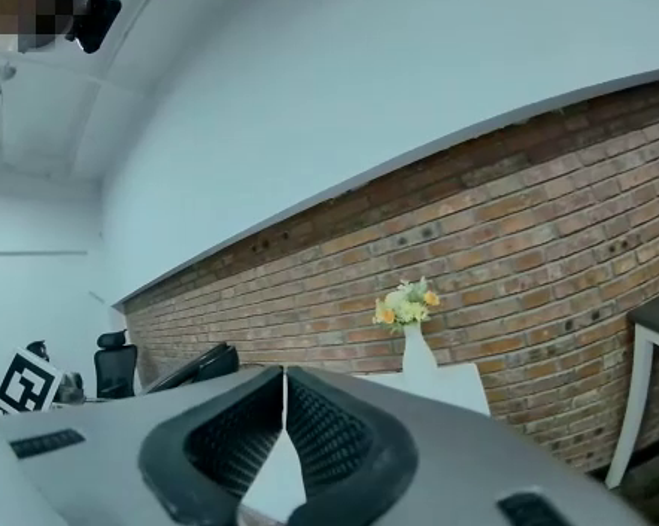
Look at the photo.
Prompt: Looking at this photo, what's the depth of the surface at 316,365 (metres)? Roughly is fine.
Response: around 0.90 metres

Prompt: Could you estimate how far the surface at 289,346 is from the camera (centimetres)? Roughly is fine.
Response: around 95 centimetres

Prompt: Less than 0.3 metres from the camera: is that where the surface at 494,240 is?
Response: no

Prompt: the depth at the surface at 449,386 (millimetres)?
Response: around 585 millimetres

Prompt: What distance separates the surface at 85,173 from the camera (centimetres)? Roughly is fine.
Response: around 157 centimetres

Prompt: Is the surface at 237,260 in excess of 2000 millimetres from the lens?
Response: no

